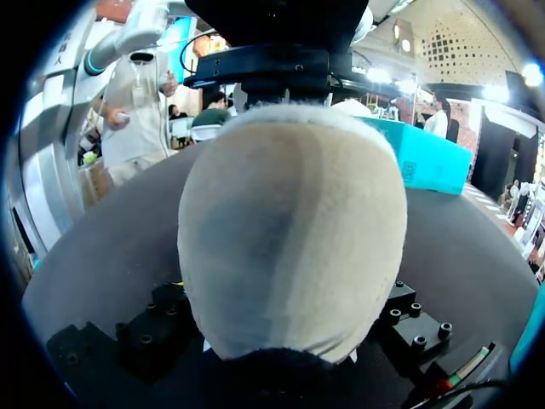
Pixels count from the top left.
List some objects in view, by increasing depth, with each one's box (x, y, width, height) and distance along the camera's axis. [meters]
white chair: [191, 124, 30, 18], 1.502 m
white chair: [169, 117, 25, 21], 2.190 m

